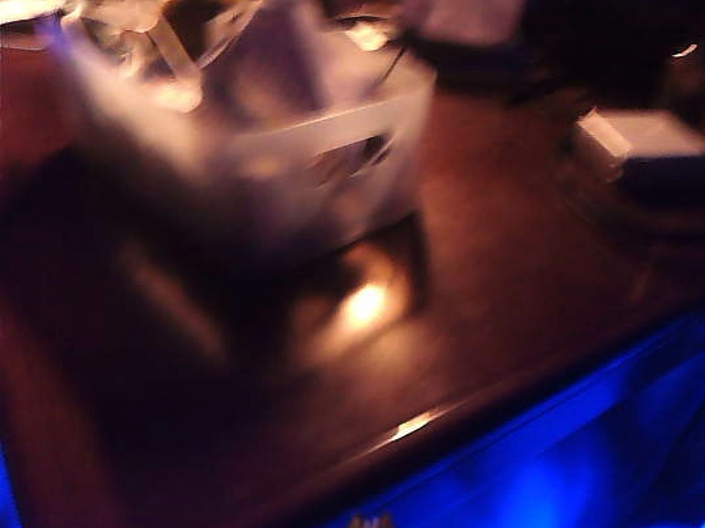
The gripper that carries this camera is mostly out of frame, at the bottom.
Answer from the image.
How far is the box seen at (276,139) from the end effector fingertips?
(1) 0.23 m
(2) 0.35 m
(1)
